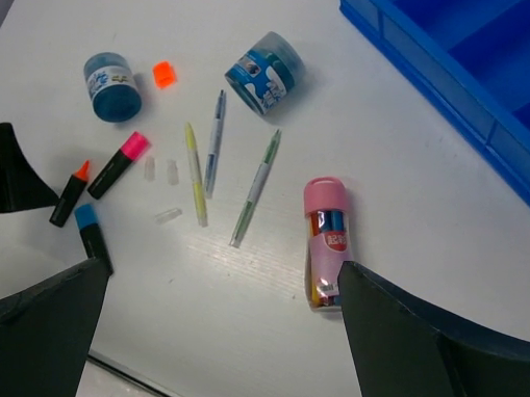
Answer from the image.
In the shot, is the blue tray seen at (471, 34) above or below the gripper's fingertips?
above
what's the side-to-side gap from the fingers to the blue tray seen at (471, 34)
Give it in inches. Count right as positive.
8.5
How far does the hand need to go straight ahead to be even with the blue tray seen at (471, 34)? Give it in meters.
0.279
